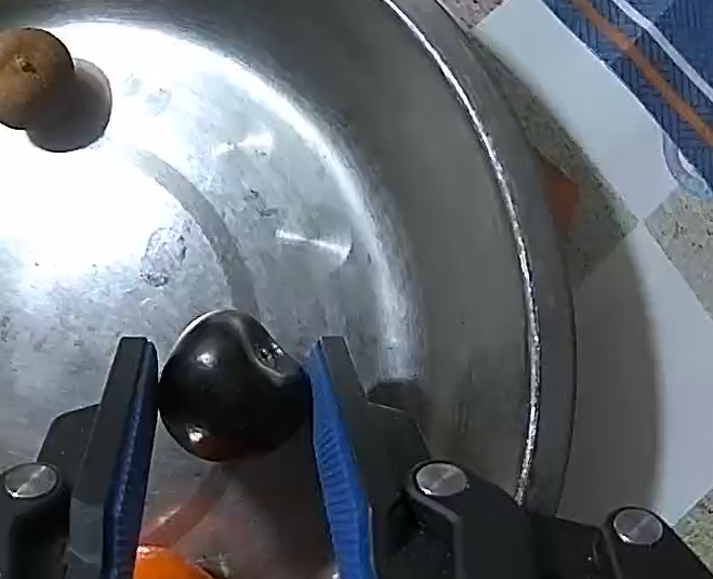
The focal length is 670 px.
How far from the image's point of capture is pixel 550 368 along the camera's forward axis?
11.1cm

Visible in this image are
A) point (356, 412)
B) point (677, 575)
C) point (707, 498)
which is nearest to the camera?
point (677, 575)

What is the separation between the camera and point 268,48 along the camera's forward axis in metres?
0.145

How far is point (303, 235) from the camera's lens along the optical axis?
0.147 metres

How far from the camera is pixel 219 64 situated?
0.150 meters

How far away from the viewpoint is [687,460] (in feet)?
0.454

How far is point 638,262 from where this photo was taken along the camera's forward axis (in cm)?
14.3

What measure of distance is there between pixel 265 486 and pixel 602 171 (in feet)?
0.339

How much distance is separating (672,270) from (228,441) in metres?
0.104

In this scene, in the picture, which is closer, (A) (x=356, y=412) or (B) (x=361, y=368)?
(A) (x=356, y=412)

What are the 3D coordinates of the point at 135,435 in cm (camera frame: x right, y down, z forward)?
(-3.1, 2.2, 9.1)

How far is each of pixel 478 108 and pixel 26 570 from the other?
10.1 cm

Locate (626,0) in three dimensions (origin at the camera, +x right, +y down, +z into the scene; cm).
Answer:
(7.3, -7.0, 15.0)

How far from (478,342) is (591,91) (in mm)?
69

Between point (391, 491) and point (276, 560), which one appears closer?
point (391, 491)

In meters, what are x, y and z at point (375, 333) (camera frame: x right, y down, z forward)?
(0.004, 0.010, 0.143)

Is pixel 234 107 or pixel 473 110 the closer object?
pixel 473 110

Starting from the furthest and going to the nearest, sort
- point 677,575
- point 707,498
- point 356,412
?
point 707,498 → point 356,412 → point 677,575

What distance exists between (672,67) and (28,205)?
16.7 cm

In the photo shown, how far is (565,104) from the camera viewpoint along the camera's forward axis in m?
0.148

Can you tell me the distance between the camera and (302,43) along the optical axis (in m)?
0.139

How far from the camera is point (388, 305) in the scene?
0.143m
